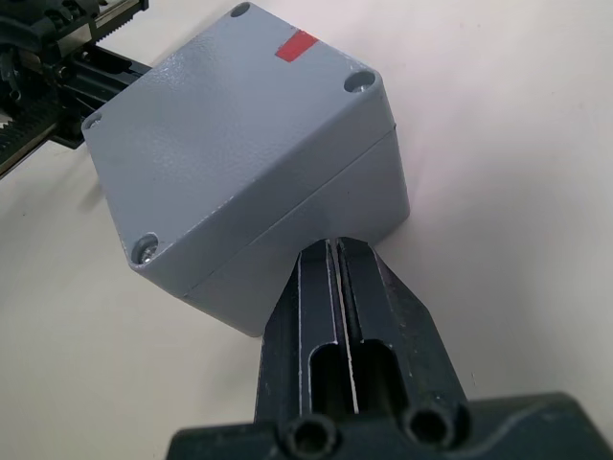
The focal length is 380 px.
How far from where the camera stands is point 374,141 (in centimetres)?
8.8

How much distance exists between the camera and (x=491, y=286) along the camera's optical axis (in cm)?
11.0

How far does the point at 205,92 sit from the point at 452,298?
0.295 feet

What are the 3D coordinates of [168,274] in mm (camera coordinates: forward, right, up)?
(79, -29, -10)

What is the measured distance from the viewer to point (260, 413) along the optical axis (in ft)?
0.202

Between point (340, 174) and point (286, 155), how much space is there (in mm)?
16

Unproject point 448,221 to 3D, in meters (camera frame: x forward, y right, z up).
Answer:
(0.120, 0.046, 0.001)

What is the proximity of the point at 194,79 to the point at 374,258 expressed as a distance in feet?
0.219

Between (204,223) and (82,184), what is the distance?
0.167m

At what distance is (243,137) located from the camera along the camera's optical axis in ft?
0.274

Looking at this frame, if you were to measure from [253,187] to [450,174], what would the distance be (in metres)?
0.079

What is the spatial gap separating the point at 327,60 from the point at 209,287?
0.194 ft

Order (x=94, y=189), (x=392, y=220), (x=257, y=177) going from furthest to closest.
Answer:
(x=94, y=189) > (x=392, y=220) > (x=257, y=177)

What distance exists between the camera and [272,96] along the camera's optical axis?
86 millimetres

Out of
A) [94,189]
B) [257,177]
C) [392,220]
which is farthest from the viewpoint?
[94,189]

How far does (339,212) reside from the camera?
0.313ft

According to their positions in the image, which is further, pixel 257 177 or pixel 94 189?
pixel 94 189

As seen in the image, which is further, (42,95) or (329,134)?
(42,95)

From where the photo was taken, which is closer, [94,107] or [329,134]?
[329,134]

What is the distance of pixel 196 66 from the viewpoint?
0.338 ft

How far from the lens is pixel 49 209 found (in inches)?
7.99

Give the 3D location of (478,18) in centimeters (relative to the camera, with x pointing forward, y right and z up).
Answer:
(16.5, 7.6, 9.2)

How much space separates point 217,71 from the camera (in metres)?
0.099
